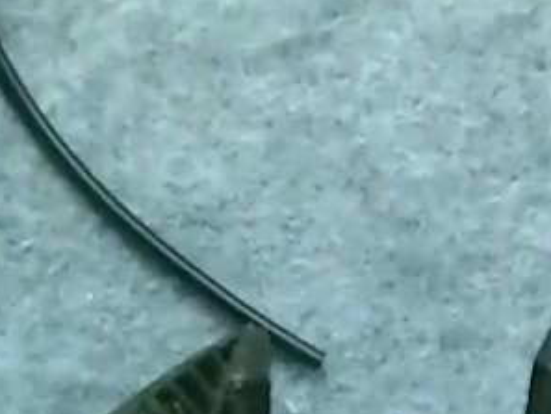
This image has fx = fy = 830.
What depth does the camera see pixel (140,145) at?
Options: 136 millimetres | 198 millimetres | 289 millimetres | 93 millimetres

136 millimetres

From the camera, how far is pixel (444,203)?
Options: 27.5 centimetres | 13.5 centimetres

13.5 centimetres

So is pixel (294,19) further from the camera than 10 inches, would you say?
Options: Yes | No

No

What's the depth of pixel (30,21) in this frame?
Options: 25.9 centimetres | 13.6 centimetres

13.6 centimetres

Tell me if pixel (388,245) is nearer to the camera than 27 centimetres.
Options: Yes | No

Yes

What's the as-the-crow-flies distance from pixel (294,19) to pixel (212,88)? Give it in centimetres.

1.7 centimetres

